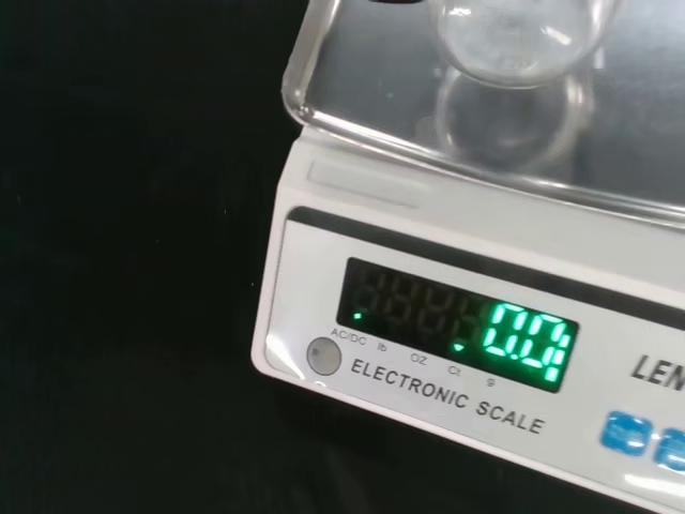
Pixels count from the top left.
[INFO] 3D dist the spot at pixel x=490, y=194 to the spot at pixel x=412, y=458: 104 mm
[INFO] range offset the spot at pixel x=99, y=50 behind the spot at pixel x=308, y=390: 60 mm
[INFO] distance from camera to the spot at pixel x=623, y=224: 203 mm
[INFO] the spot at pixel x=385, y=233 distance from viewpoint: 220 mm
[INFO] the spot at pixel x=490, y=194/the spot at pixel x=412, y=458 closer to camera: The spot at pixel x=490, y=194
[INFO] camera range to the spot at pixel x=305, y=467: 253 mm
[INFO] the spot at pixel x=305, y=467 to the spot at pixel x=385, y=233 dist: 99 mm
